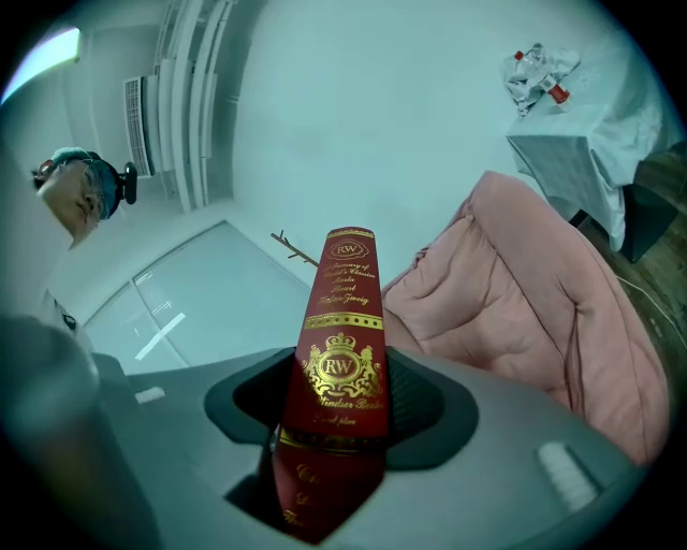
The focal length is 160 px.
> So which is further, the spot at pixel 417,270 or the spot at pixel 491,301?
spot at pixel 417,270
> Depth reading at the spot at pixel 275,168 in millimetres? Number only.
1250
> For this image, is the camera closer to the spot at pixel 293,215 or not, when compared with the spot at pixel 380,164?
No
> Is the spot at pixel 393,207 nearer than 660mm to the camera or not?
No
